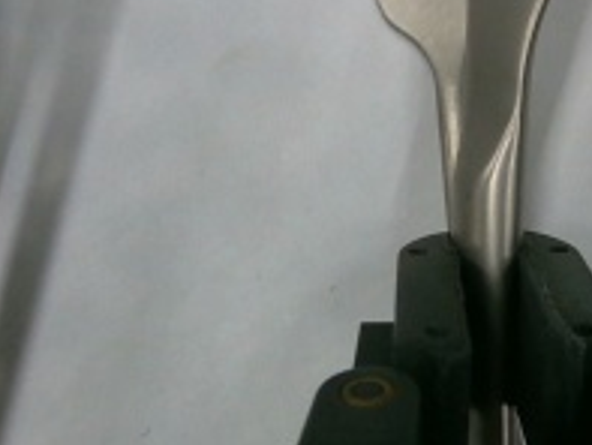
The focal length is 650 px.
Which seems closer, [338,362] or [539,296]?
[539,296]

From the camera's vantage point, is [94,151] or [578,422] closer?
[578,422]

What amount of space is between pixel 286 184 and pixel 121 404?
50mm

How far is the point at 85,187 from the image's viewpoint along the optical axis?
126 millimetres

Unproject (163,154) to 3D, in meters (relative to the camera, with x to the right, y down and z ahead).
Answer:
(-0.022, -0.012, 0.122)

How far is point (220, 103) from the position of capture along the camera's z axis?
11.9 cm

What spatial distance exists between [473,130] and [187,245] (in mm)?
57

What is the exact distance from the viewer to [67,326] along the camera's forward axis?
4.99 inches

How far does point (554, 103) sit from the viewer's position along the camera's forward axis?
0.104 m

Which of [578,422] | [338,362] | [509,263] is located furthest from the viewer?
[338,362]

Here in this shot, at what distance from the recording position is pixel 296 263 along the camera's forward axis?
0.379 ft

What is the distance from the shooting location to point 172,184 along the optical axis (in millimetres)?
121

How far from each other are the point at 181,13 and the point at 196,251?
1.64 inches

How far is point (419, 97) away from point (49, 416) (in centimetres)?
8.8

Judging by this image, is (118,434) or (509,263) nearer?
(509,263)

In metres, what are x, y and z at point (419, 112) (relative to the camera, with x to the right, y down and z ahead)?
(0.021, -0.019, 0.110)

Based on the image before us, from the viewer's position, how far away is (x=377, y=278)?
0.112 meters

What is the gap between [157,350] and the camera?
122 millimetres

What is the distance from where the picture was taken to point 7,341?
130 millimetres

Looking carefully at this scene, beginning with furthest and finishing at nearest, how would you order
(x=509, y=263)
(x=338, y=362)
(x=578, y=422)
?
(x=338, y=362), (x=509, y=263), (x=578, y=422)

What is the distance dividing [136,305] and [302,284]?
30 millimetres

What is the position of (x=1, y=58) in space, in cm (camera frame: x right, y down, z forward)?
(-5.1, -2.9, 12.9)

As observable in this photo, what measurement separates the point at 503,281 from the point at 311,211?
39 millimetres
